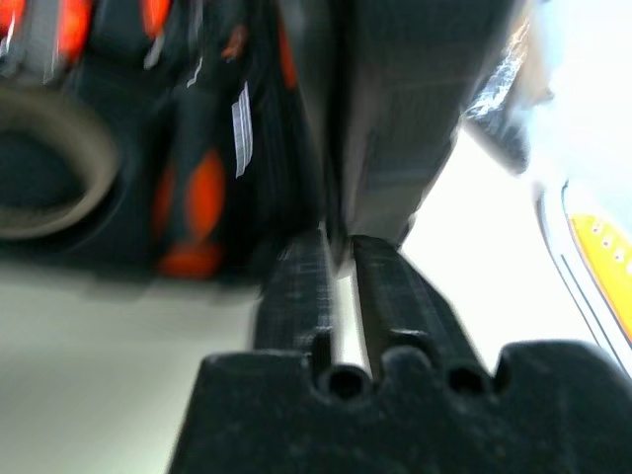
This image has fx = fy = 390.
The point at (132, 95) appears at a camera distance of 14.1 cm.
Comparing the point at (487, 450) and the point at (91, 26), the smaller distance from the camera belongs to the point at (487, 450).
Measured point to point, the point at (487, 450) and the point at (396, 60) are 7.0 cm apart.
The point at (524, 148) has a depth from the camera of 44.1 cm.
